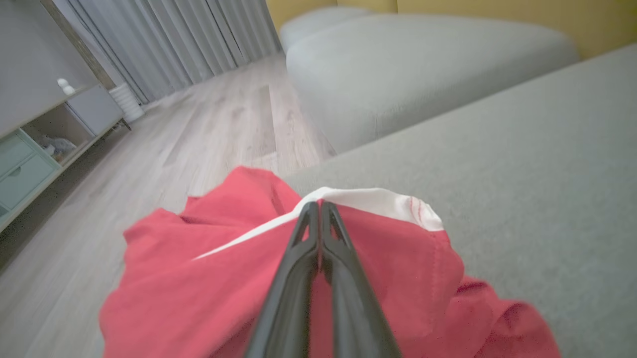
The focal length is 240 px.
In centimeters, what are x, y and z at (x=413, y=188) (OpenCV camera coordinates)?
(9.6, -0.2, 24.3)

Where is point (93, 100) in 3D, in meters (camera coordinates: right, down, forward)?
(-1.869, -0.747, 1.933)

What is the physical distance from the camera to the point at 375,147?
31.4 cm

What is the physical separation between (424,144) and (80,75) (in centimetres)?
340.3

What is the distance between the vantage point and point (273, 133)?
4.373 feet

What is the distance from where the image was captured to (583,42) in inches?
20.78

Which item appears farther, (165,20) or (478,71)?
(165,20)

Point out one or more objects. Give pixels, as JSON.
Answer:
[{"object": "garment", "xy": [224, 278]}]

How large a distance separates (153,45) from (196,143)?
2.229m

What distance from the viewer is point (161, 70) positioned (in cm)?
296.2

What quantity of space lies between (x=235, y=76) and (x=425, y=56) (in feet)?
8.722

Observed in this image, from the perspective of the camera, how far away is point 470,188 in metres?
0.224

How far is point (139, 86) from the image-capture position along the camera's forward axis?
3.001m

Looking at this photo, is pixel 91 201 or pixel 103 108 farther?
pixel 103 108

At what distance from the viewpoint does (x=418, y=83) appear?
50.0cm

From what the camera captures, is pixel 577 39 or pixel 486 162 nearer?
pixel 486 162

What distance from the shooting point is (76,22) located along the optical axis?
8.106 ft

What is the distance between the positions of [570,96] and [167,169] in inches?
63.84
